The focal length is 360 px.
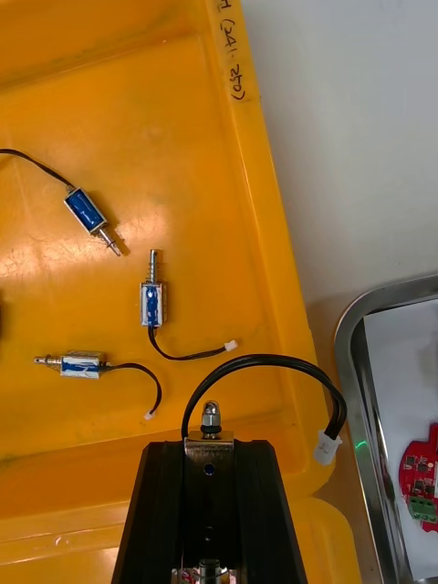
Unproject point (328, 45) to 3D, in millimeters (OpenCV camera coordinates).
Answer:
(77, -155, 231)

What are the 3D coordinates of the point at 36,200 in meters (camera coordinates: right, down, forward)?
(-0.125, -0.060, 0.258)

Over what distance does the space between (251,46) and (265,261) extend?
15.4 cm

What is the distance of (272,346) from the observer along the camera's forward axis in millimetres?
256

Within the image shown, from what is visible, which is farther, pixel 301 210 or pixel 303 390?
pixel 301 210

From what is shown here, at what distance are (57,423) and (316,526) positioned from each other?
19.8cm

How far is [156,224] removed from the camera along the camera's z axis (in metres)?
0.252

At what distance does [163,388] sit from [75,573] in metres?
0.181

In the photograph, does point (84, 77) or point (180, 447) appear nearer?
point (180, 447)

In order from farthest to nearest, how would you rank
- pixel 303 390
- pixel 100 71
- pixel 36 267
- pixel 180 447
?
pixel 36 267 > pixel 100 71 > pixel 303 390 > pixel 180 447

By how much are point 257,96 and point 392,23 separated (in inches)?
5.11

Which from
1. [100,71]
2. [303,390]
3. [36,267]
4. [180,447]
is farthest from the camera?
[36,267]

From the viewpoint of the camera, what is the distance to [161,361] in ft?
0.870

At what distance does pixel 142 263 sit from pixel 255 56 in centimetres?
15.8

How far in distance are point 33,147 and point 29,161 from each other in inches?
0.42

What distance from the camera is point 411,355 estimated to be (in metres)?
0.248

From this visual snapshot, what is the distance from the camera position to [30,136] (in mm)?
252

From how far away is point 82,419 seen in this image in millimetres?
277

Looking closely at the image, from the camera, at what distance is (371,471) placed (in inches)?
9.12

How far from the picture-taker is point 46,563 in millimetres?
295

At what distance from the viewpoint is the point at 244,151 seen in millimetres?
179

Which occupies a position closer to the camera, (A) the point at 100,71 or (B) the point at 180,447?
(B) the point at 180,447

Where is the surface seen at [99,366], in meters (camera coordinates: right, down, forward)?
(-0.079, 0.060, 0.257)
